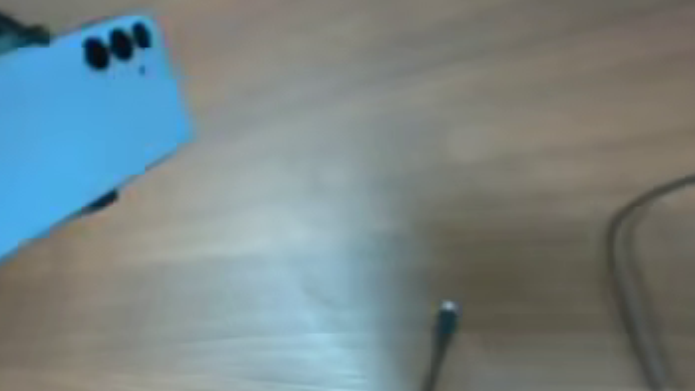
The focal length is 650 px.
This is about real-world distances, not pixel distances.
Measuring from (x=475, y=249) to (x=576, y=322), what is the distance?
0.315ft

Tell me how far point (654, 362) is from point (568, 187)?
137 millimetres

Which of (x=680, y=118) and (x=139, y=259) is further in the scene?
(x=139, y=259)

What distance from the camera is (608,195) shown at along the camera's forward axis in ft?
1.47

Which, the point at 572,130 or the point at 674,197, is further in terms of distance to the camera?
the point at 572,130

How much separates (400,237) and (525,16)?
0.21 m

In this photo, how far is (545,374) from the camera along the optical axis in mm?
426

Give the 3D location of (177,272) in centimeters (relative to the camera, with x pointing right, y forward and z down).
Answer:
(-17.7, 67.2, 8.2)

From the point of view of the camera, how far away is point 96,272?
0.75 meters

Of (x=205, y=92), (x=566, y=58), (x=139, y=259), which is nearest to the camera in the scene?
(x=566, y=58)

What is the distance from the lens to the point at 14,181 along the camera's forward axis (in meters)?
0.26

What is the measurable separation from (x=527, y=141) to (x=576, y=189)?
59 millimetres

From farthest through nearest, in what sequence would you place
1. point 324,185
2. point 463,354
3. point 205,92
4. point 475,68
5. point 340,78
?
point 205,92, point 340,78, point 324,185, point 475,68, point 463,354

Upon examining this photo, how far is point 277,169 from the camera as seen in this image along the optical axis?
25.47 inches

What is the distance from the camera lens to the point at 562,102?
1.629ft

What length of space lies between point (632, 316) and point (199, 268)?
41.6 cm

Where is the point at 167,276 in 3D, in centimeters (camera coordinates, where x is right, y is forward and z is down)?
(-18.8, 67.8, 8.6)

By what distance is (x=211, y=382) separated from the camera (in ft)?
1.94

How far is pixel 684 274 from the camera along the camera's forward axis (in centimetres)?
40.1

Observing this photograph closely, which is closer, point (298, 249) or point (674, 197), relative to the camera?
point (674, 197)

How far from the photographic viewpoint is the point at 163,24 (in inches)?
34.32

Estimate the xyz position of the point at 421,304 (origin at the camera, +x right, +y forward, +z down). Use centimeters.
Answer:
(5.8, 49.8, 8.6)

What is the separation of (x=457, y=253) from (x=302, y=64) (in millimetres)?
291
